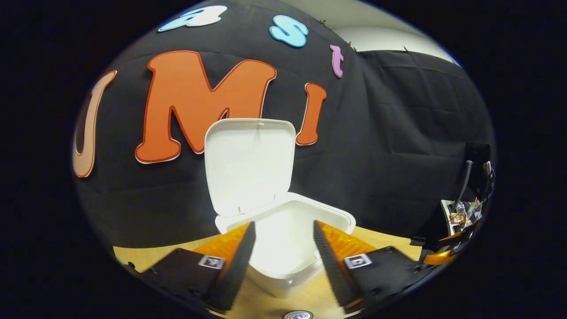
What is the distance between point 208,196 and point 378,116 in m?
0.933

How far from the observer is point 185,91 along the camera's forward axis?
233mm

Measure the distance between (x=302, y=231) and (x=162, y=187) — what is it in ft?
1.297

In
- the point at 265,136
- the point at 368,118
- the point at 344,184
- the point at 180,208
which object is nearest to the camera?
the point at 265,136

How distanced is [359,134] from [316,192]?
1.496 ft

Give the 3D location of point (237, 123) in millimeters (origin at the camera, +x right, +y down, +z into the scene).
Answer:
(-72, -69, 211)

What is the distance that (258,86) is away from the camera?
35.6 cm

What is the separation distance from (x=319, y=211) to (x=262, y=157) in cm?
17.2

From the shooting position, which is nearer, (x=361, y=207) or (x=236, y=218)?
(x=236, y=218)

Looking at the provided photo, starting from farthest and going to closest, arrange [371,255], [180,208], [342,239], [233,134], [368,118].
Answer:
[368,118] > [180,208] > [233,134] > [342,239] > [371,255]

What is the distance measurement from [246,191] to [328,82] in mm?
666

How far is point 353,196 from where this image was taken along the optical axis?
0.796m

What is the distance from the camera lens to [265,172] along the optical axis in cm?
28.8

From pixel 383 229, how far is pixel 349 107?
90.5 centimetres

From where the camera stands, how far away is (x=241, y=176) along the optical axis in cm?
25.0

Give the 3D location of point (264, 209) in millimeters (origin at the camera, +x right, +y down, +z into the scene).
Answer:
(-42, 120, 296)

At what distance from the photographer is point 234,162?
23.2 centimetres

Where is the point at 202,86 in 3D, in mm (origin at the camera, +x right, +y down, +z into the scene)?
(-194, -206, 255)

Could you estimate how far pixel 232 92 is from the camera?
0.316 meters

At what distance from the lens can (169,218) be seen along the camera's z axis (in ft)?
1.012

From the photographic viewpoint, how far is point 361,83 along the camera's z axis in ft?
2.100

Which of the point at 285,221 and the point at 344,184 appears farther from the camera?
the point at 344,184

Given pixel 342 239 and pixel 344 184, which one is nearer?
pixel 342 239
